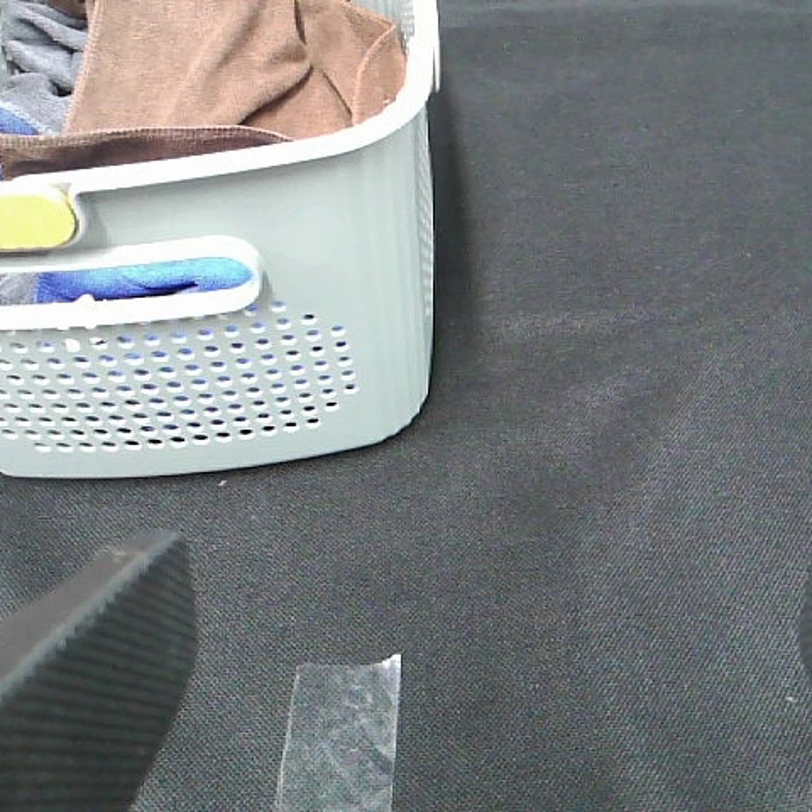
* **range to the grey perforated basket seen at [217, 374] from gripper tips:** 261 mm
